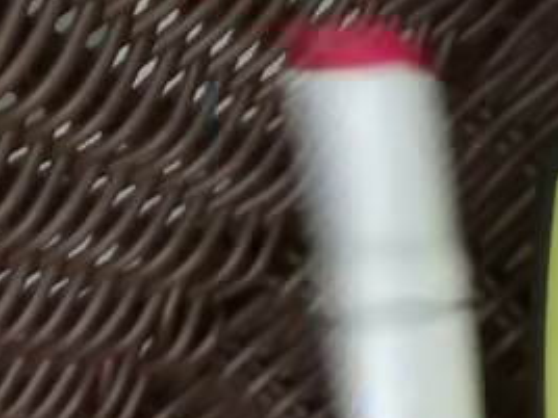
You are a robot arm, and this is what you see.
Prompt: How far from the camera would you say the white marker at (x=386, y=308) is (mm)? Roughly is fine. Answer in a sentence.
Response: Along the camera's viewing axis, the white marker at (x=386, y=308) is 179 mm out.

Prompt: How far from the camera would you say the surface at (x=411, y=173) is (mm)? Roughly is fine. Answer in a sentence.
Response: Along the camera's viewing axis, the surface at (x=411, y=173) is 182 mm out.

Prompt: How far from the camera would you say the surface at (x=438, y=260) is (mm)? Roughly is fine. Answer in a sentence.
Response: Along the camera's viewing axis, the surface at (x=438, y=260) is 180 mm out.

